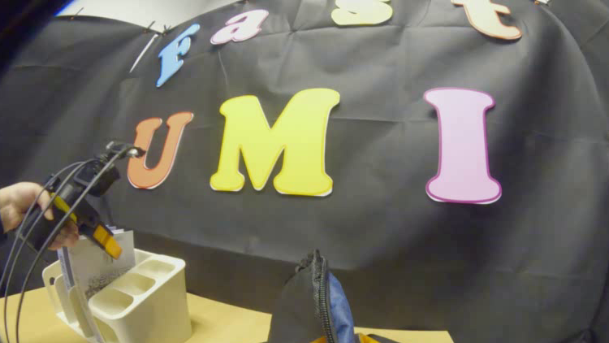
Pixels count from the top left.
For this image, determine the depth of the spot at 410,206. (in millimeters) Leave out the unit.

534

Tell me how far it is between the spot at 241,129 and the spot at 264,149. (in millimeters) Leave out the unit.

111

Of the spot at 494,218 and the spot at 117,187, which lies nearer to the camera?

spot at 494,218

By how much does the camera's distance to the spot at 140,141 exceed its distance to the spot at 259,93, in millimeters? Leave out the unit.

144

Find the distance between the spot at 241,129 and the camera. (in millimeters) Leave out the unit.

742

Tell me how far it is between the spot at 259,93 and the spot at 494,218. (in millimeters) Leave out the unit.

709

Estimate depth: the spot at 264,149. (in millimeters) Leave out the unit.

701

